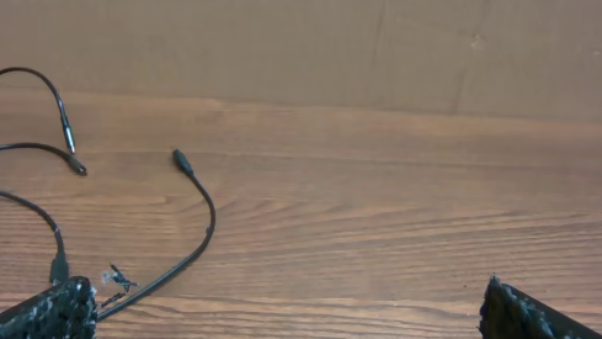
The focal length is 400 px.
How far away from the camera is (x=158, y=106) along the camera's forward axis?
571 millimetres

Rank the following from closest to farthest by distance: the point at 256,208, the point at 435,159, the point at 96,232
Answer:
1. the point at 96,232
2. the point at 256,208
3. the point at 435,159

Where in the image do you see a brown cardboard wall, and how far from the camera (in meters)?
(393, 21), 0.571 meters

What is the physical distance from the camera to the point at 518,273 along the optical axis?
1.148 ft

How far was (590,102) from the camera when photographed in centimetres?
65.4

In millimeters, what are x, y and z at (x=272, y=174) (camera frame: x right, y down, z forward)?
(-32, 5, 446)

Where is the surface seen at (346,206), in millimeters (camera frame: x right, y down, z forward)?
(46, 37, 409)

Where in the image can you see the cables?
(211,229)

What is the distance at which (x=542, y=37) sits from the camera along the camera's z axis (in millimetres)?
595

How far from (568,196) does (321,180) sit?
0.939ft

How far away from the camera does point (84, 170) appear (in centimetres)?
41.6

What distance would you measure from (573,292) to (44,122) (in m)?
0.60

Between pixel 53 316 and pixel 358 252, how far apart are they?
29.6 cm

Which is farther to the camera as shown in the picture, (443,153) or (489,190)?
(443,153)

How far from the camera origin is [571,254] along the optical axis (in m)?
0.38

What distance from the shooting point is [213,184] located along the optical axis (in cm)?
42.0

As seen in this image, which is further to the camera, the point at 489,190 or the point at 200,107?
the point at 200,107

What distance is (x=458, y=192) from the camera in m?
0.45

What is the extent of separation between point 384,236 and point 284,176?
0.428 ft
